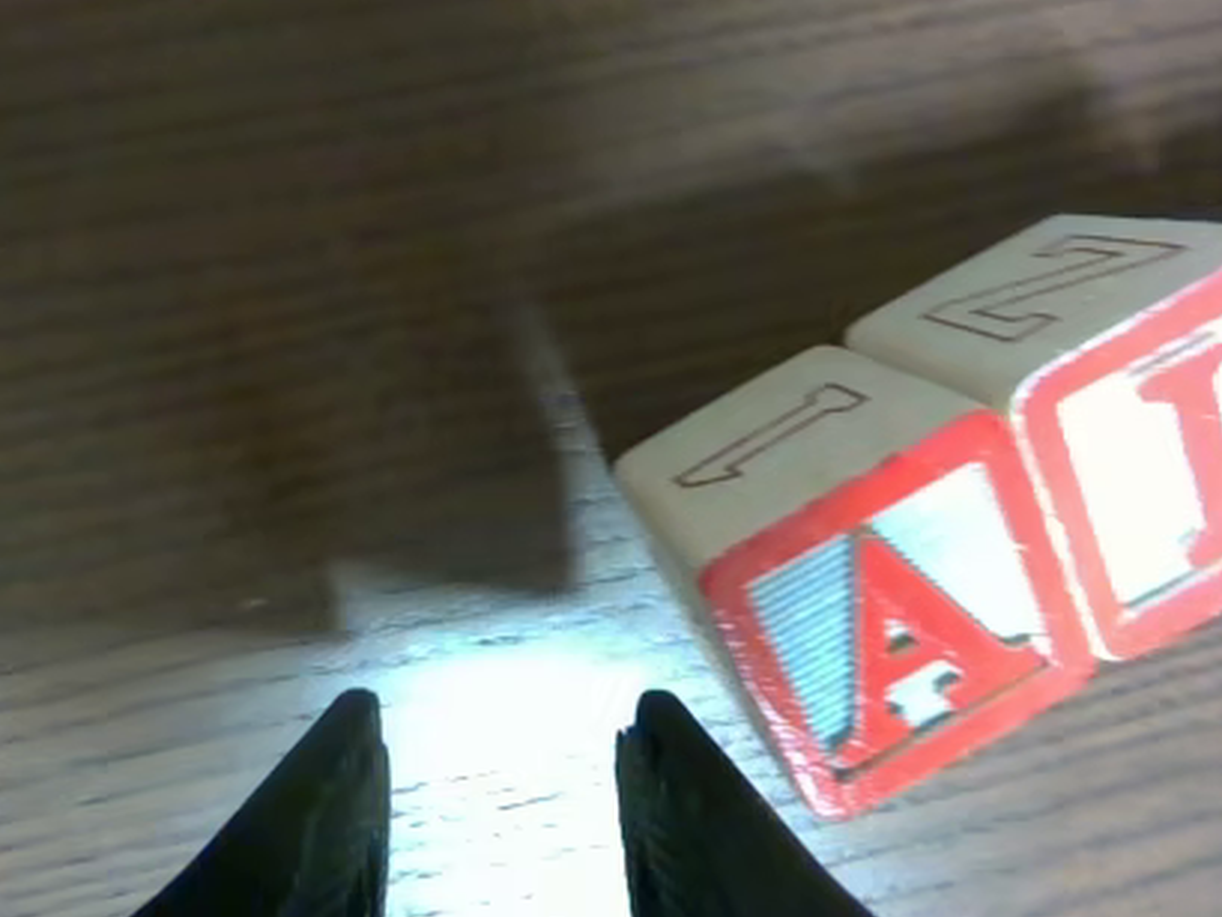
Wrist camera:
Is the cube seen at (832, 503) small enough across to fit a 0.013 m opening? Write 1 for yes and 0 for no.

0

